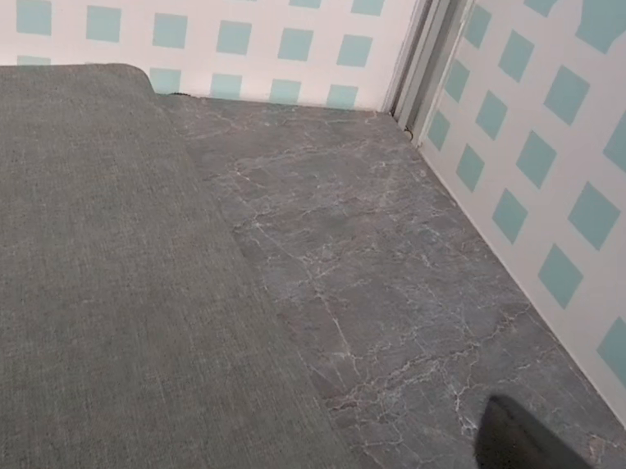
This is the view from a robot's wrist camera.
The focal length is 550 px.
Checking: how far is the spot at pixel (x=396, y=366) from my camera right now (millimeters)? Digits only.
318
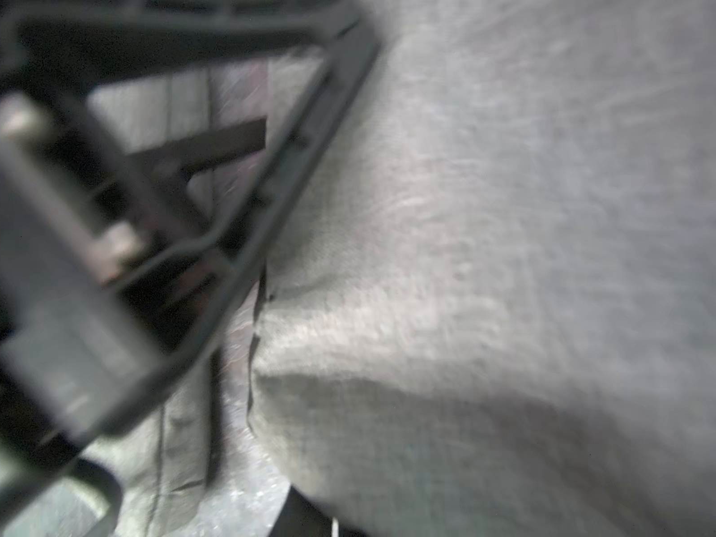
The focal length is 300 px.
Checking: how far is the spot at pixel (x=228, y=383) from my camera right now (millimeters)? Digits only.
148
